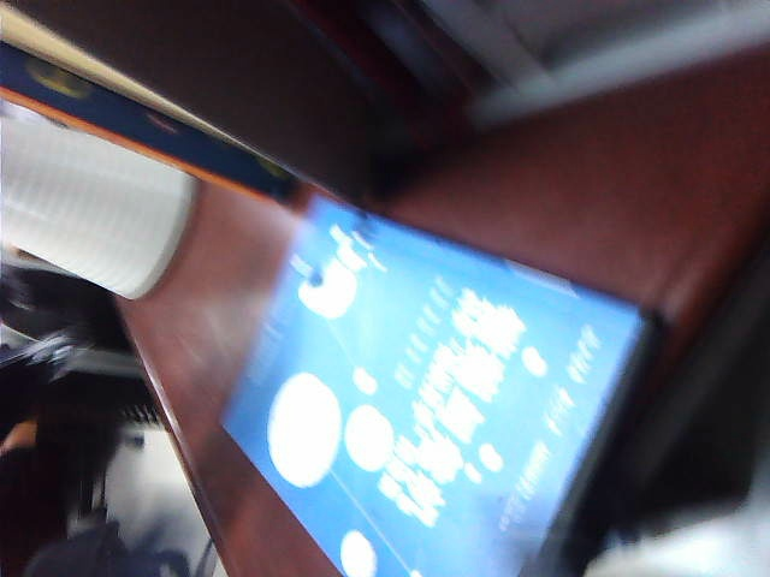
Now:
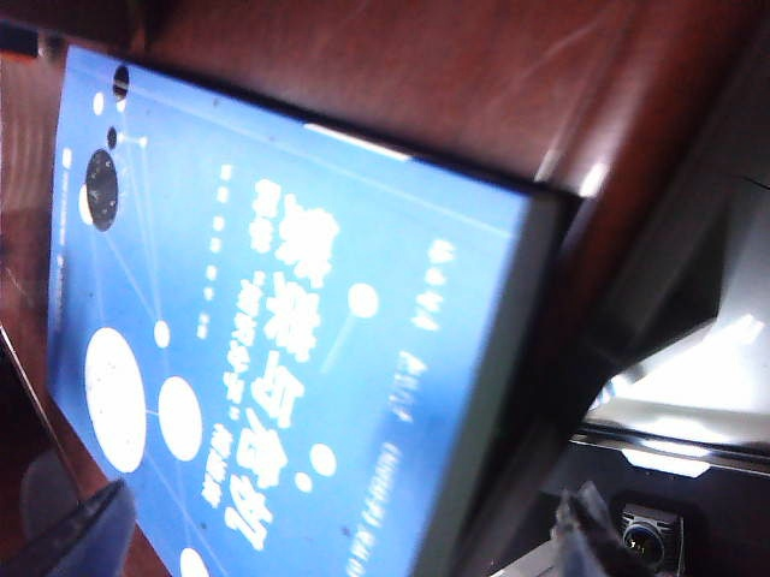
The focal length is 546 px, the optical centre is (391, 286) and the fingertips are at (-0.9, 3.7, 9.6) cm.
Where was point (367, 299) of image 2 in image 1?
[534, 360]
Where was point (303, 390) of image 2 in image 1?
[480, 415]
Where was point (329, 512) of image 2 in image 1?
[492, 494]
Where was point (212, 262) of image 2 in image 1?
[415, 332]
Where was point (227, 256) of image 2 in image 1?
[430, 329]
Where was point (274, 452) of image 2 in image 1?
[454, 459]
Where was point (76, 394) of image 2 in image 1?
[255, 424]
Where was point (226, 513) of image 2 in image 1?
[402, 503]
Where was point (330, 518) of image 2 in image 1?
[491, 498]
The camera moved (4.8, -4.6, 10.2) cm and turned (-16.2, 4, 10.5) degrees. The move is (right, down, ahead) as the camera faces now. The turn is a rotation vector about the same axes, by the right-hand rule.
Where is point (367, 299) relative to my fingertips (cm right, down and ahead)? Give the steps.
Match in image 1: (534, 360)
Lens distortion: small
Without the rotation = (534, 360) rotated by (16.2, -4, -10.5) degrees = (492, 182)
Disparity in x = 492 − 367 = 125 px
Pixels from centre = 492 − 391 = 101 px
Depth = (focal length × move right − pixels from centre × move ahead) ÷ disparity = (546 × 4.8 − 101 × 10.2) ÷ 125 = (2620.8 − 1030.2) ÷ 125 = 1590.6 ÷ 125 = 12.7 cm
Right of the camera = (x − centre x) × depth ÷ focal length = (367 − 391) × 12.7 ÷ 546 = -0.6 cm
Down from the camera = (y − centre y) × depth ÷ focal length = (299 − 286) × 12.7 ÷ 546 = 0.3 cm
From the fingertips = (right, down, depth) − fingertips = (-0.6, 0.3, 12.7) − (-0.9, 3.7, 9.6) = (0.3, -3.4, 3.1) cm
If I closed now, would that point be between the fingertips? no
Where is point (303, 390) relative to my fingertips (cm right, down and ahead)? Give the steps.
Match in image 1: (480, 415)
Lens distortion: small
Without the rotation = (480, 415) rotated by (16.2, -4, -10.5) degrees = (447, 244)
Disparity in y = 244 − 390 = -146 px
Pixels from centre = 244 − 286 = -42 px
Depth = (focal length × move down − pixels from centre × move ahead) ÷ disparity = (546 × (-4.6) − (-42) × 10.2) ÷ (-146) = (-2511.6 − (-428.4)) ÷ (-146) = -2083.2 ÷ (-146) = 14.3 cm
Right of the camera = (x − centre x) × depth ÷ focal length = (303 − 391) × 14.3 ÷ 546 = -2.3 cm
Down from the camera = (y − centre y) × depth ÷ focal length = (390 − 286) × 14.3 ÷ 546 = 2.7 cm
From the fingertips = (right, down, depth) − fingertips = (-2.3, 2.7, 14.3) − (-0.9, 3.7, 9.6) = (-1.4, -1.0, 4.7) cm
If I closed now, would that point be between the fingertips? no
